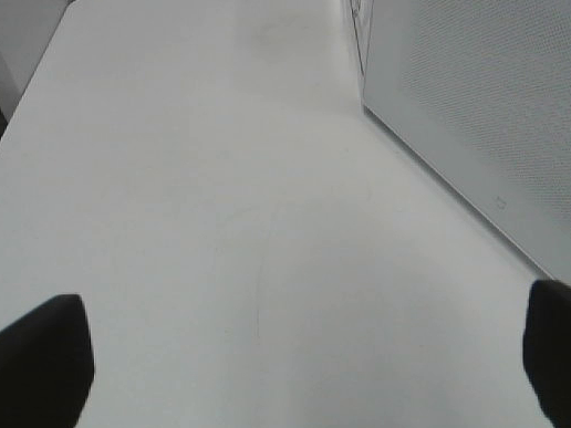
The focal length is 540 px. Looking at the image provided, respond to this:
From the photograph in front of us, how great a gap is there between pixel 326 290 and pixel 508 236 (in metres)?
0.153

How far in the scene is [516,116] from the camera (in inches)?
14.50

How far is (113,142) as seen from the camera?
0.523 m

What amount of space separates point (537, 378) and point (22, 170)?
0.488 metres

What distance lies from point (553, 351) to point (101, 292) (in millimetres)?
366

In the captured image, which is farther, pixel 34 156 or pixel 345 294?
pixel 34 156

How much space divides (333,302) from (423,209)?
118 mm

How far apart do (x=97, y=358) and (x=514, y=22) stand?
353 millimetres

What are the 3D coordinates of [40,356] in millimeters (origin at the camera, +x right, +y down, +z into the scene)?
(-44, 26, 103)

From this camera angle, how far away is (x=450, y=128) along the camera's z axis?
0.437 m

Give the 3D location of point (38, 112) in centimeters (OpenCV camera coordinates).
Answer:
(-24.7, -10.3, 55.4)

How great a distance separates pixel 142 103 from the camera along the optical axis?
21.95 inches

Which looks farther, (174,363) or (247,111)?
(247,111)

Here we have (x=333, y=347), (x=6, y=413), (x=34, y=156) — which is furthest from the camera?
(x=34, y=156)

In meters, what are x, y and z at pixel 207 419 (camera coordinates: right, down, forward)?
(-0.049, 0.130, 0.359)

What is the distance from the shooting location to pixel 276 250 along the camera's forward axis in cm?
43.8

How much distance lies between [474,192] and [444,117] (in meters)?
0.067

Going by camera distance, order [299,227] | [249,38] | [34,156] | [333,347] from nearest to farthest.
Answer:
[333,347] → [299,227] → [34,156] → [249,38]

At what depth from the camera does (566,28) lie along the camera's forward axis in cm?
30.7

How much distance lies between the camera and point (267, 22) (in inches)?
25.34

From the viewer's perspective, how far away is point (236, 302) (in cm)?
41.0

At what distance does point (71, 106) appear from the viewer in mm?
557

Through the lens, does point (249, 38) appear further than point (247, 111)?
Yes
